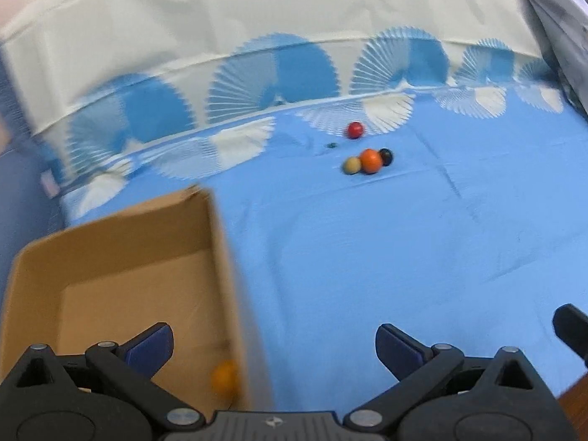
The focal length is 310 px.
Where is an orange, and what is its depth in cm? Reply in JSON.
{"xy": [371, 160], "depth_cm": 45.5}
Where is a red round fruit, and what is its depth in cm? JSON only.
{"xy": [355, 130], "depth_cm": 51.2}
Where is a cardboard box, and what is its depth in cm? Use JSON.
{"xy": [109, 278], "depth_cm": 39.2}
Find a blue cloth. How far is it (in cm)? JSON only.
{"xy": [11, 211], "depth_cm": 37.9}
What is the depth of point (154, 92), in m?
0.496
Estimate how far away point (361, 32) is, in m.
0.504
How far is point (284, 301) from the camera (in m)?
0.377
